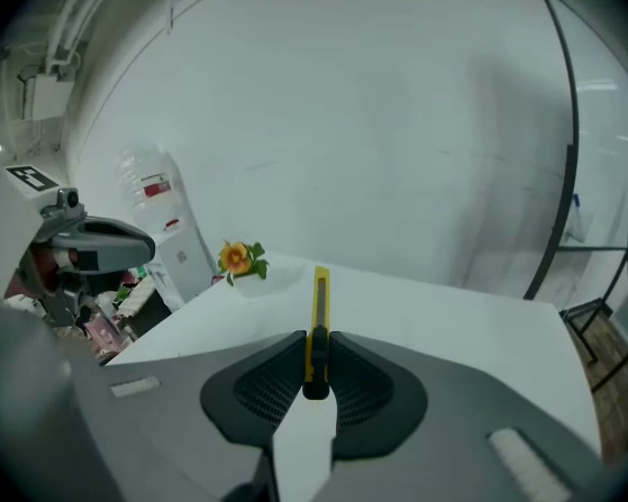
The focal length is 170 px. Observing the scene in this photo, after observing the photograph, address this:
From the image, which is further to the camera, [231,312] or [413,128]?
[413,128]

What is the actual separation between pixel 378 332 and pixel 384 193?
20.03 inches

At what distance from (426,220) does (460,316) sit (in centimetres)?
44.7

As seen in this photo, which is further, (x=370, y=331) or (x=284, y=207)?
(x=284, y=207)

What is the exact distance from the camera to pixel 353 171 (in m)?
0.586

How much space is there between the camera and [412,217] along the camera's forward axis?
60.2 cm

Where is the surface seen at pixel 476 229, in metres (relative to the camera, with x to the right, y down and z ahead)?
(0.681, -0.092, 0.537)

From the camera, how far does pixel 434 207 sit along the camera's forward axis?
56.0 centimetres

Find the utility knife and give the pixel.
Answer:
[320, 327]

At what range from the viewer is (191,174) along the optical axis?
0.759 metres

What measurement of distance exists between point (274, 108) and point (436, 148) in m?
0.618

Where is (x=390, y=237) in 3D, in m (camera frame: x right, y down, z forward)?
(0.316, -0.057, 0.664)

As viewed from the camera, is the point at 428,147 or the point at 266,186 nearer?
the point at 428,147

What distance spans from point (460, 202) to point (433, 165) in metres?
0.186

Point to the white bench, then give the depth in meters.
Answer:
(447, 316), 0.267 meters

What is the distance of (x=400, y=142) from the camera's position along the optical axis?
49.5 cm

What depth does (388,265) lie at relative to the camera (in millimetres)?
725

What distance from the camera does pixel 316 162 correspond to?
604 millimetres

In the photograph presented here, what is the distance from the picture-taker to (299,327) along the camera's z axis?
1.012 feet
